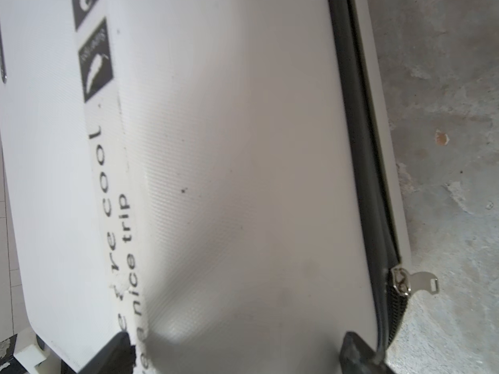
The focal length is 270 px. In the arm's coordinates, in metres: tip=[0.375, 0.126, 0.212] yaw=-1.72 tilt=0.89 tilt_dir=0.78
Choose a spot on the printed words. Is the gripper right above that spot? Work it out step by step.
Printed words: at (113, 193)
Spot straight below the gripper: (227, 347)
Error right in the image ≈ -0.027 m
Error up in the image ≈ 0.051 m
Image right, in the arm's axes = (cos(yaw), sin(yaw)) = (cos(-1.72), sin(-1.72)) = (-0.149, -0.989)
Image up, in the arm's axes = (-sin(yaw), cos(yaw)) = (0.989, -0.149)
Move = error right * image right + error up * image up = -0.027 * (-0.149, -0.989) + 0.051 * (0.989, -0.149) = (0.054, 0.019) m
New position = tip + move = (0.375, 0.126) + (0.054, 0.019) = (0.429, 0.145) m
Distance to move = sqrt(0.054^2 + 0.019^2) = 0.057 m
Lined up (within 0.02 m)? 0.057 >= 0.02, so no
